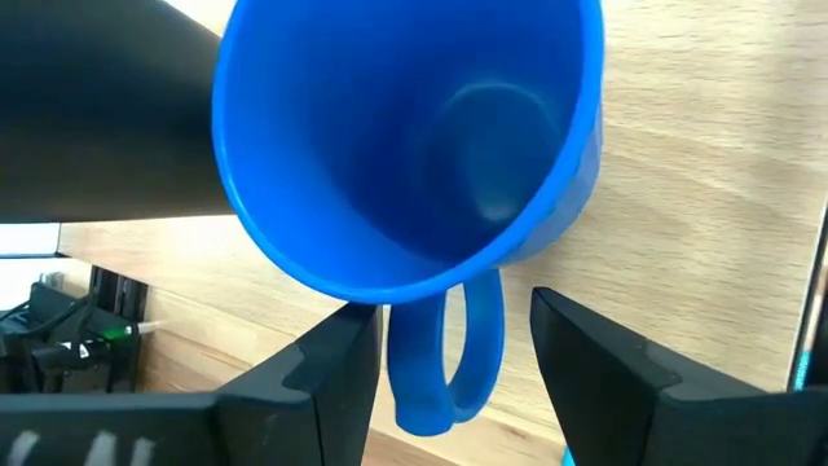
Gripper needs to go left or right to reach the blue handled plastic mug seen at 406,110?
left
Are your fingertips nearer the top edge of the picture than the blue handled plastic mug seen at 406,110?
no
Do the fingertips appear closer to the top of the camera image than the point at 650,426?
yes
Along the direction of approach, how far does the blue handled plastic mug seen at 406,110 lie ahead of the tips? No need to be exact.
roughly 5 cm
